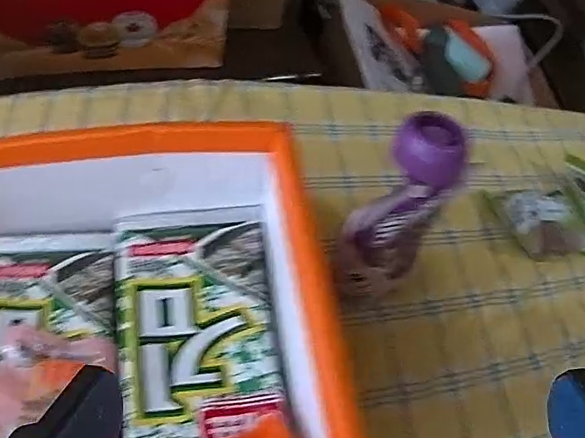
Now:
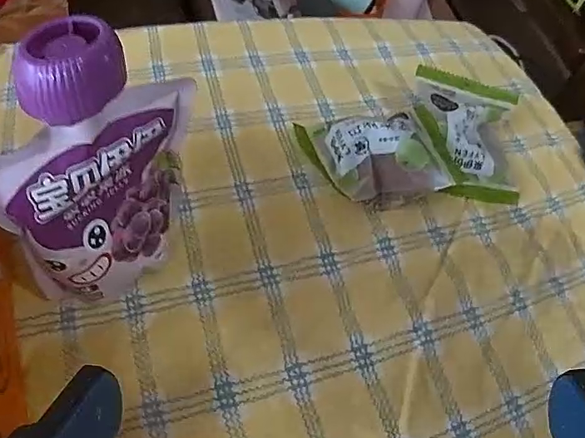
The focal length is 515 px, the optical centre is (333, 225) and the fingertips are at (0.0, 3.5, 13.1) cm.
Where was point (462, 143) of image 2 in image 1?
out of view
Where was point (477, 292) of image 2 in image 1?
out of view
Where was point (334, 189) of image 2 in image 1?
[515, 242]
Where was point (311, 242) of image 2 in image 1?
[498, 279]
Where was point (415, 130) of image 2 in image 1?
[570, 206]
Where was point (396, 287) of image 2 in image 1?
[553, 316]
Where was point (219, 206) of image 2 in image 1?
[435, 246]
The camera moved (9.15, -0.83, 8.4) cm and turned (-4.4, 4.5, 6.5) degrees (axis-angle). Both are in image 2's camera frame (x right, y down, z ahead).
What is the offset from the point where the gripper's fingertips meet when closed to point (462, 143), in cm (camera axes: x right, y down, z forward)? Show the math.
Match in image 1: out of view, so can't triangulate
Estimated depth ≈ 26.8 cm
Right of the camera ≈ 6.9 cm
Down from the camera ≈ -4.4 cm
Offset = (right, down, depth) - fingertips = (6.9, -4.4, 26.8) - (0.0, 3.5, 13.1) = (6.9, -7.9, 13.7) cm
Between the fingers? no
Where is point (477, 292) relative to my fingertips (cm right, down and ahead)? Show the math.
Match in image 1: out of view, so can't triangulate
Estimated depth ≈ 24.1 cm
Right of the camera ≈ 7.0 cm
Down from the camera ≈ 3.3 cm
Offset = (right, down, depth) - fingertips = (7.0, 3.3, 24.1) - (0.0, 3.5, 13.1) = (7.0, -0.2, 11.0) cm
Between the fingers? no
